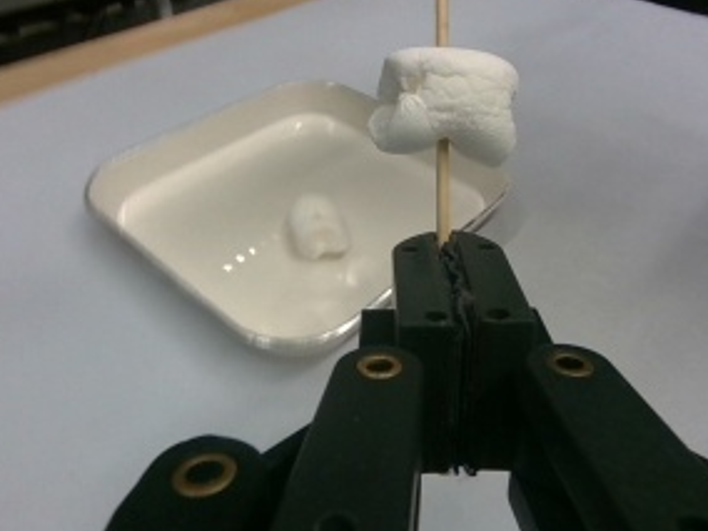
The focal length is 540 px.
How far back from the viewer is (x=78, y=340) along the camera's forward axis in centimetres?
20.7

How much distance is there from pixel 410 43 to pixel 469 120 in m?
0.292

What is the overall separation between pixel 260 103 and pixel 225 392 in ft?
0.563

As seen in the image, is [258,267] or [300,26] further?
[300,26]

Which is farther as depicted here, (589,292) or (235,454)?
(589,292)

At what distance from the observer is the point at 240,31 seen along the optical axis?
1.347 feet

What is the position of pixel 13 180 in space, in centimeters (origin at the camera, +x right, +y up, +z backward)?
(-16.8, 4.2, -27.7)

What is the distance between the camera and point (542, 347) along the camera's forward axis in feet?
0.251

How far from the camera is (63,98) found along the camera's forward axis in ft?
1.104

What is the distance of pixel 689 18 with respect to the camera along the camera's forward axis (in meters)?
0.440

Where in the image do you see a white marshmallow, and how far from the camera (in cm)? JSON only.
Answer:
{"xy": [449, 103], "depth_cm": 13.3}

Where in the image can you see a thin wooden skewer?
(442, 200)

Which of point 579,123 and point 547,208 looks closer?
point 547,208

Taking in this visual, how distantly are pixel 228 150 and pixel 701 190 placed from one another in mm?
250

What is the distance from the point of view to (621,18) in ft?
1.434

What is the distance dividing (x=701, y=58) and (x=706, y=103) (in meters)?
0.075

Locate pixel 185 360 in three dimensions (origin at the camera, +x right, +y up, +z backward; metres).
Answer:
(-0.060, -0.034, -0.199)

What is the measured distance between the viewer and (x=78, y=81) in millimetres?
352

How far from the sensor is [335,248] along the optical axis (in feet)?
0.771
